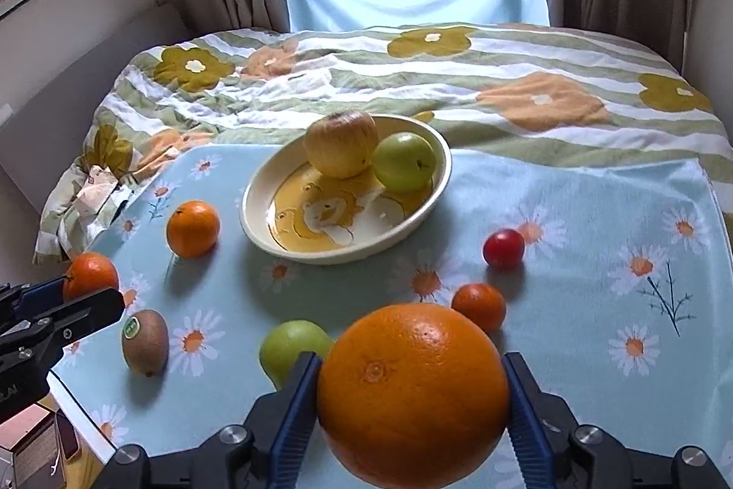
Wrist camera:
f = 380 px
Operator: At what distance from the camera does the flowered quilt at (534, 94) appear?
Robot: About 0.75 meters.
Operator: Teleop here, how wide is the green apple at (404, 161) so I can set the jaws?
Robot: About 0.05 meters.
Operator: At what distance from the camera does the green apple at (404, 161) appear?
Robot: About 0.31 meters.
